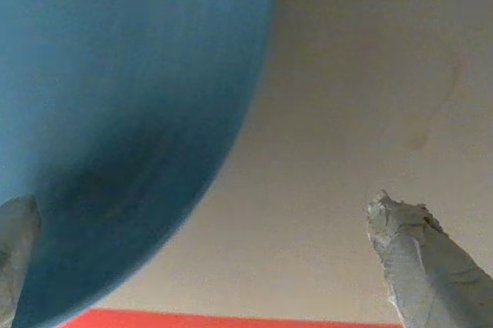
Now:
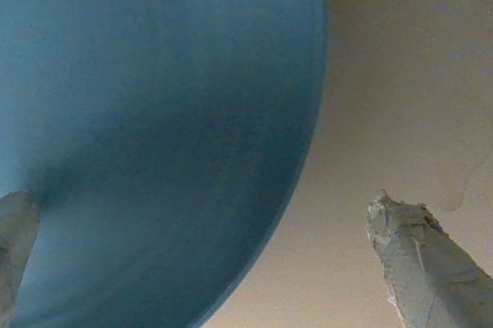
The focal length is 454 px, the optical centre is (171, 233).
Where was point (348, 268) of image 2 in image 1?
[313, 208]
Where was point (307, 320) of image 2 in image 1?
[274, 260]
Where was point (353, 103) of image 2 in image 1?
[313, 42]
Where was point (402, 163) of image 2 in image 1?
[364, 102]
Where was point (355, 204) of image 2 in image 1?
[318, 143]
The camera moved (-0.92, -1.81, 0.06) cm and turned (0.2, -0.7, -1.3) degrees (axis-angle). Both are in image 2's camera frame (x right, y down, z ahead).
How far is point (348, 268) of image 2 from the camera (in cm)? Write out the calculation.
Match in image 1: (313, 208)
Lens distortion: small
Without the rotation = (313, 208) rotated by (-0.2, 0.7, 1.3) degrees = (320, 213)
Disparity in y = 213 - 268 = -55 px
Pixels from centre = 213 - 233 = -20 px
Depth = (focal length × move down - pixels from centre × move ahead) / disparity = (454 × (-1.81) - (-20) × 0.06) / (-55) = (-821.74 - (-1.2)) / (-55) = -820.54 / (-55) = 14.9 cm
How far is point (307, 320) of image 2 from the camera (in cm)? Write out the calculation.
Match in image 1: (274, 260)
Lens distortion: small
Without the rotation = (274, 260) rotated by (-0.2, 0.7, 1.3) degrees = (279, 264)
Disparity in y = 264 - 320 = -56 px
Pixels from centre = 264 - 233 = 31 px
Depth = (focal length × move down - pixels from centre × move ahead) / disparity = (454 × (-1.81) - 31 × 0.06) / (-56) = (-821.74 - 1.86) / (-56) = -823.6 / (-56) = 14.7 cm
